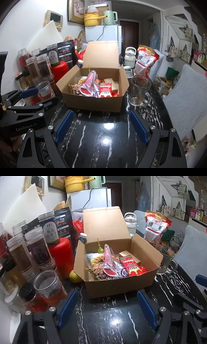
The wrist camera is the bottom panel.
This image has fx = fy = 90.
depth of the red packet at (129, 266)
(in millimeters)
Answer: roughly 329 millimeters
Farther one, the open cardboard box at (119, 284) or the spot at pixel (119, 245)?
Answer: the spot at pixel (119, 245)
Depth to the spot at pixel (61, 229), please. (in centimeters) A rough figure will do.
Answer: roughly 37 centimeters
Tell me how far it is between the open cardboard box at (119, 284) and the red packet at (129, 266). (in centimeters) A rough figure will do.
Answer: roughly 10 centimeters
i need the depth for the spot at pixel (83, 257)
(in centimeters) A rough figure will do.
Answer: roughly 33 centimeters
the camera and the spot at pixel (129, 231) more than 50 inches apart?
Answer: no
